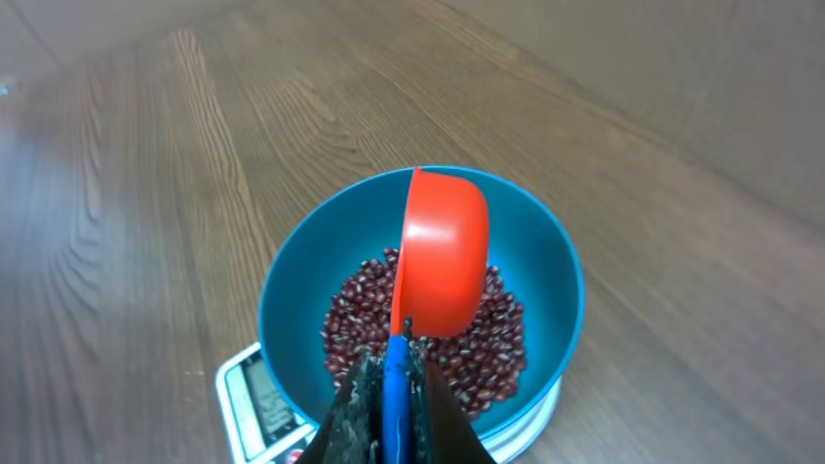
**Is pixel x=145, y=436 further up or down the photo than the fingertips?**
down

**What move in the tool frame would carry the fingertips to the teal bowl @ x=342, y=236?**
left: 0.046 m; down: 0.049 m; forward: 0.180 m

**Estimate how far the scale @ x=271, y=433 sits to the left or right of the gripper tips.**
left: 0.088 m

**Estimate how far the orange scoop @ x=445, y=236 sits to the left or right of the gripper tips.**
right: 0.012 m

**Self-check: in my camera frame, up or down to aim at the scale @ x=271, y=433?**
down

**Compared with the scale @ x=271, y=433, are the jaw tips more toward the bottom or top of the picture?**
top

